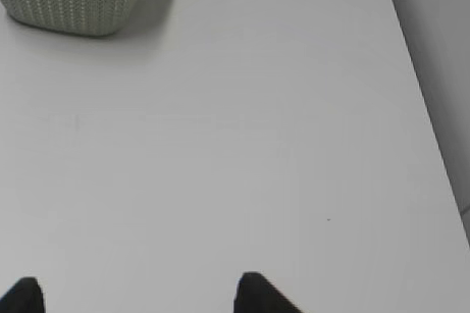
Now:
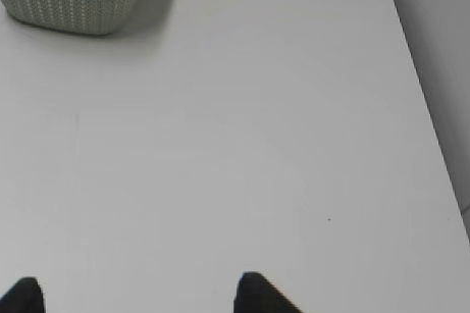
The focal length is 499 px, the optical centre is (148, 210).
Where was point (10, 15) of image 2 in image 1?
[10, 17]
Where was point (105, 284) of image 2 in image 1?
[105, 286]
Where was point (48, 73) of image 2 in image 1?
[48, 75]
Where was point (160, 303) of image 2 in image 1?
[160, 304]
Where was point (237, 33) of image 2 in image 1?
[236, 34]
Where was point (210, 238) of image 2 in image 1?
[210, 239]
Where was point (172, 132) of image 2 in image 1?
[172, 133]
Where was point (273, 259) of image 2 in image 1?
[273, 260]
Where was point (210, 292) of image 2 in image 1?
[210, 293]
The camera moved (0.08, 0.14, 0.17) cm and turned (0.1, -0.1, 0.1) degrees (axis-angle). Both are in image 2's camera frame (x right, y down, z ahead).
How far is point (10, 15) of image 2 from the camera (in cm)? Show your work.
Same point in image 1: (10, 17)
Lens distortion: small
Corrected for the turn = (10, 17) rotated by (-0.1, 0.1, -0.1) degrees = (11, 18)
Parallax in y = 18 - 15 = 3 px, too small to triangulate
Depth ≈ 48.2 cm
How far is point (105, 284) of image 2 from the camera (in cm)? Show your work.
Same point in image 1: (105, 286)
Lens distortion: small
Corrected for the turn = (105, 286) rotated by (-0.1, 0.1, -0.1) degrees = (106, 287)
Parallax in y = 287 - 284 = 3 px, too small to triangulate
Depth ≈ 34.8 cm
